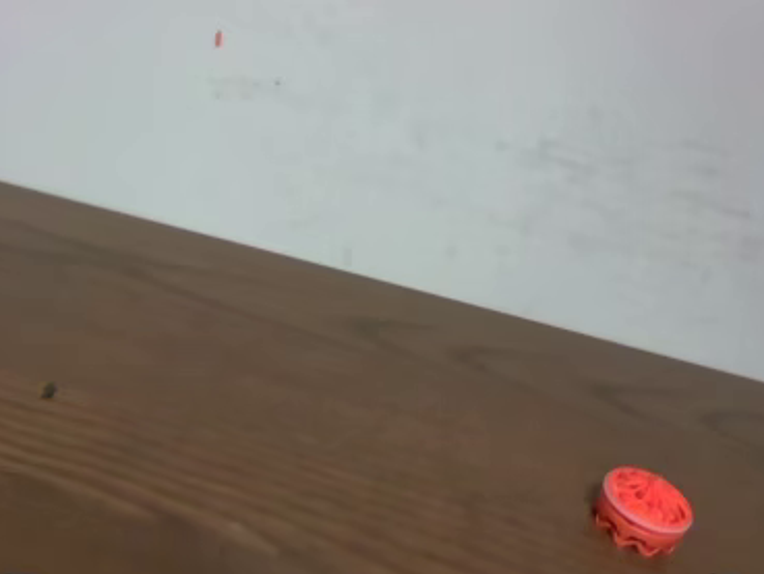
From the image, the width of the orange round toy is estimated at 5.0cm.
